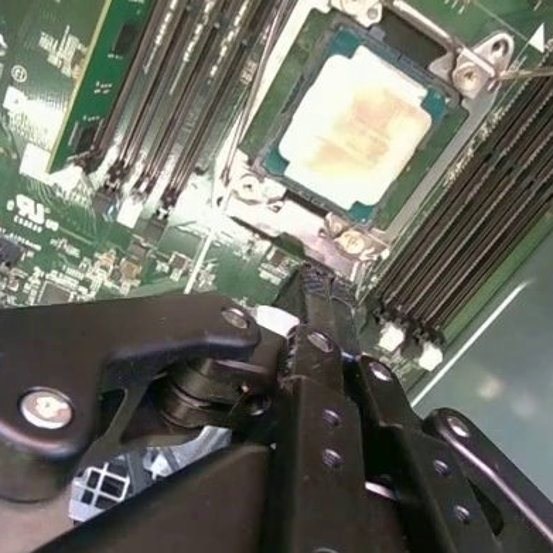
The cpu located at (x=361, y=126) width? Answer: 0.044 meters wide.
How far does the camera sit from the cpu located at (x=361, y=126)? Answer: The depth is 0.193 meters.
